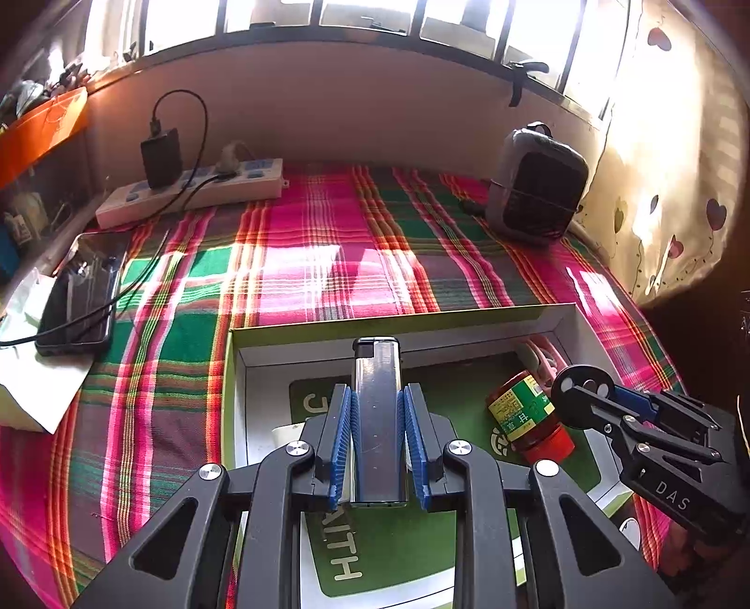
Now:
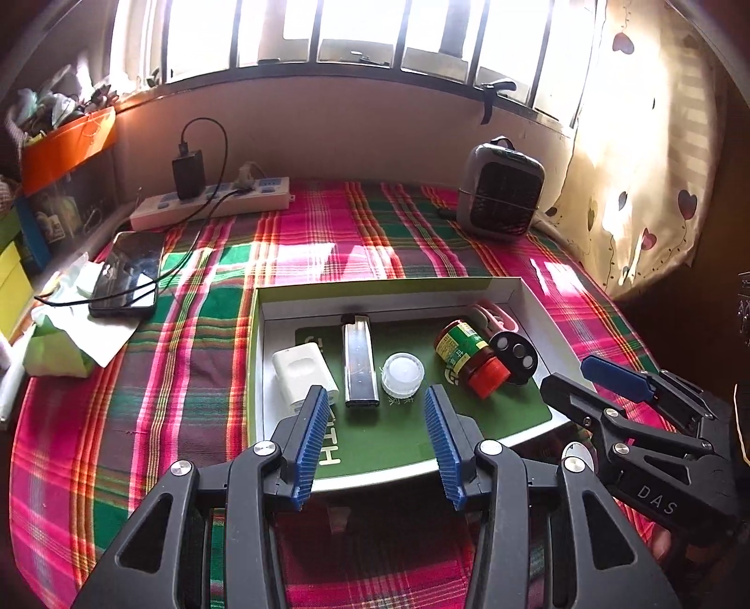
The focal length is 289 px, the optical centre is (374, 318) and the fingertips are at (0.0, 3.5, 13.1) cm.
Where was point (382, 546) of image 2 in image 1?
out of view
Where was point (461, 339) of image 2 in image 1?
[527, 399]
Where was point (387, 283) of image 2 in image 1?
[416, 318]
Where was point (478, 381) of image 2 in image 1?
[538, 456]
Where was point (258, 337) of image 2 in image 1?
[235, 395]
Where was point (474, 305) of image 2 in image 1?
[524, 340]
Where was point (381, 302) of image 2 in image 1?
[408, 342]
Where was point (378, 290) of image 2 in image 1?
[406, 328]
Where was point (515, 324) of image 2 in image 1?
[565, 363]
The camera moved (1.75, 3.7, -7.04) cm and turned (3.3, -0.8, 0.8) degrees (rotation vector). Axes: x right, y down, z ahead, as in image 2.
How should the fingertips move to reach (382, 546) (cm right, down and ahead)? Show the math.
Same point in image 1: out of view, so can't triangulate
Estimated depth ≈ 12.5 cm
Right of the camera ≈ 0.5 cm
Down from the camera ≈ 12.8 cm
Offset = (right, down, depth) - fingertips = (0.5, 12.8, 12.5) - (0.0, 3.5, 13.1) = (0.5, 9.3, -0.6) cm
Between the fingers? no
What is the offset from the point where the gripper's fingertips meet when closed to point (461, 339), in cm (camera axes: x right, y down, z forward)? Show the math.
Same point in image 1: (527, 399)
Lens distortion: too large to triangulate
Estimated depth ≈ 19.9 cm
Right of the camera ≈ 6.2 cm
Down from the camera ≈ 1.5 cm
Offset = (right, down, depth) - fingertips = (6.2, 1.5, 19.9) - (0.0, 3.5, 13.1) = (6.2, -2.0, 6.8) cm
Between the fingers? no
